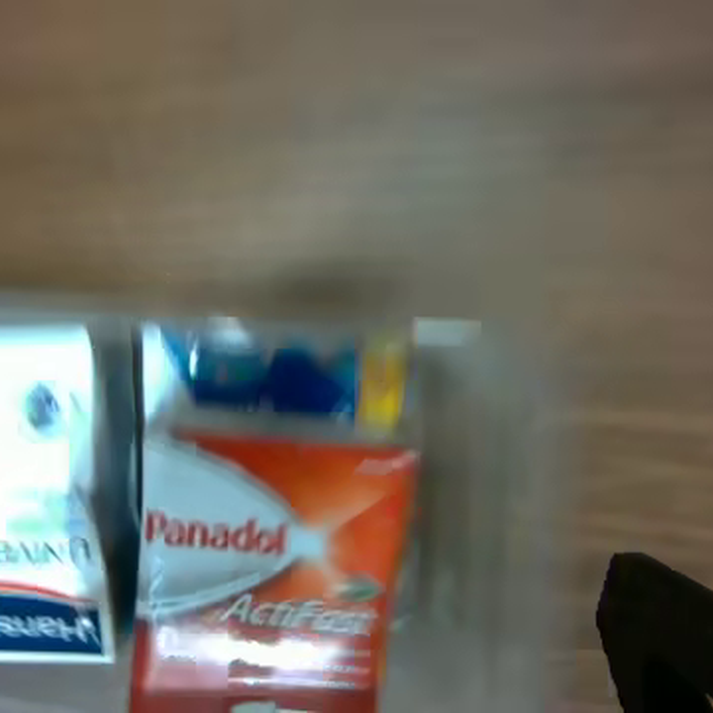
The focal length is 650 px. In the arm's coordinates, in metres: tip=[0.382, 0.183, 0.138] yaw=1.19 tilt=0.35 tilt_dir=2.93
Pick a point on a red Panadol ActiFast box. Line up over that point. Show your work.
Red Panadol ActiFast box: at (282, 523)
Spot straight below the gripper: (304, 463)
Offset right in the image ~ -0.006 m
Offset up in the image ~ -0.017 m
Image right, in the arm's axes = (cos(yaw), sin(yaw)) = (cos(1.19), sin(1.19)) = (0.372, 0.928)
Image up, in the arm's axes = (-sin(yaw), cos(yaw)) = (-0.928, 0.372)
Move = offset right * image right + offset up * image up = -0.006 * (0.372, 0.928) + (-0.017) * (-0.928, 0.372) = (0.014, -0.012) m
Target = tip + move = (0.382, 0.183) + (0.014, -0.012) = (0.396, 0.171) m
Length of the move = sqrt(0.014**2 + (-0.012)**2) = 0.018 m
Lined up already (within 0.02 m)? 0.018 < 0.02, so yes
